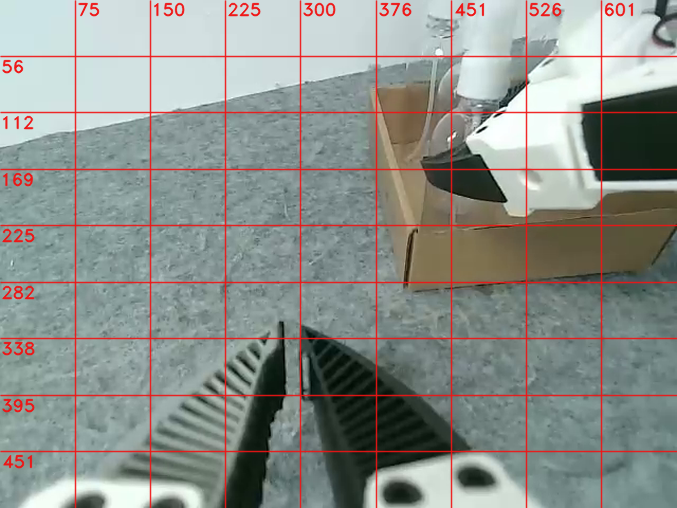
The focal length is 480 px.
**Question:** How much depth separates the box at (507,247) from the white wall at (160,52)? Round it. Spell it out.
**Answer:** Nineteen centimetres

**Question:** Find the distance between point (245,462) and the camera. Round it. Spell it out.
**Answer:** Nine centimetres

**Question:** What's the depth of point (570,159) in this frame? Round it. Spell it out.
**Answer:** Sixteen centimetres

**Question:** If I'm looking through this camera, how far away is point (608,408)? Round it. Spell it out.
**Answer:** Twenty-five centimetres

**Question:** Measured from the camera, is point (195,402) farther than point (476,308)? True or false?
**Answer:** False

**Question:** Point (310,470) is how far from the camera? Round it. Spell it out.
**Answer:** Twenty-three centimetres

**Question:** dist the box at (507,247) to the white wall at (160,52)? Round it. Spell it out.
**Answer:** Forty centimetres

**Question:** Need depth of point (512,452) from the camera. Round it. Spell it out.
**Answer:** Twenty-four centimetres

